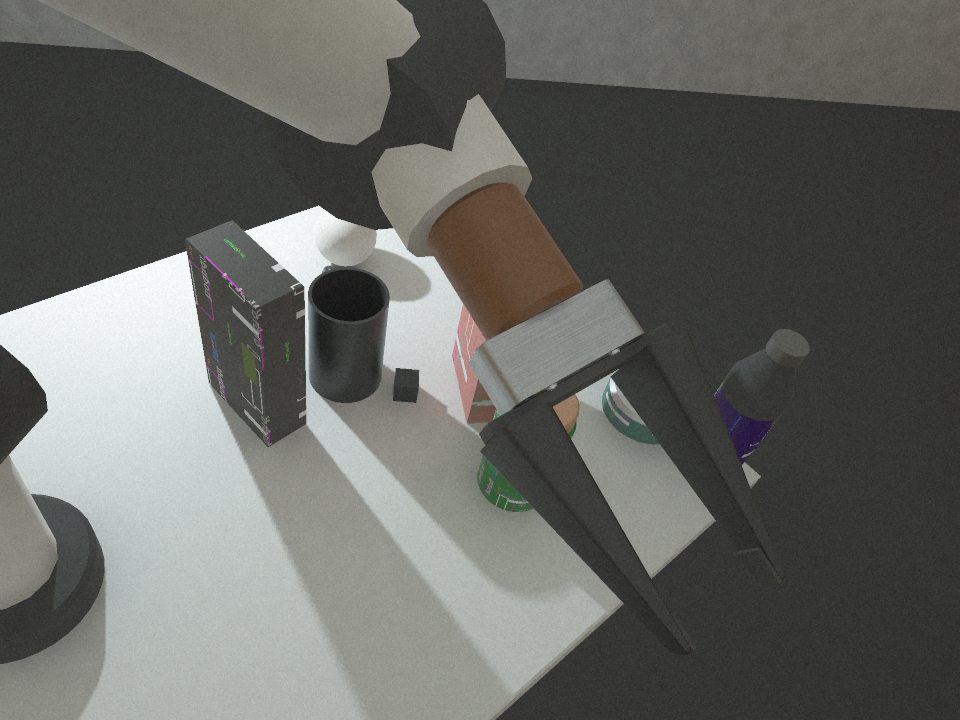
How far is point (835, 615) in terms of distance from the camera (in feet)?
5.25

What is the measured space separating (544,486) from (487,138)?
15.0 cm

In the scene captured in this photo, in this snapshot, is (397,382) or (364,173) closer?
(364,173)

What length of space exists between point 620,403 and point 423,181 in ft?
1.42

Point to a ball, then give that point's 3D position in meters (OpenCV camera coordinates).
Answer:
(343,240), at (-0.141, -0.123, 0.760)

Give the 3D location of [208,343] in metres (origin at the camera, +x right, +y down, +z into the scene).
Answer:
(-0.230, -0.014, 0.623)

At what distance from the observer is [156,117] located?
2375 mm

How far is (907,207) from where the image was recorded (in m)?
2.79

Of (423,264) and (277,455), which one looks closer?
(277,455)

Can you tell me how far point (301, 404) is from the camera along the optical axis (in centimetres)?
63.6

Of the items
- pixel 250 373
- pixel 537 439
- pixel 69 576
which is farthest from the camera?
pixel 250 373

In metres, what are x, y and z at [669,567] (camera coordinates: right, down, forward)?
(0.415, 0.454, 1.610)

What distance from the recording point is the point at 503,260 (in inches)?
12.18

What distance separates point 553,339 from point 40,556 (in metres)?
0.39

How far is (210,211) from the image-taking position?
2.12m

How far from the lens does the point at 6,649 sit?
1.576 feet

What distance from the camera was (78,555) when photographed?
51.8cm

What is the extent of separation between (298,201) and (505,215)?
2025 millimetres

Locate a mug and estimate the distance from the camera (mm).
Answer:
(346, 343), 625 mm
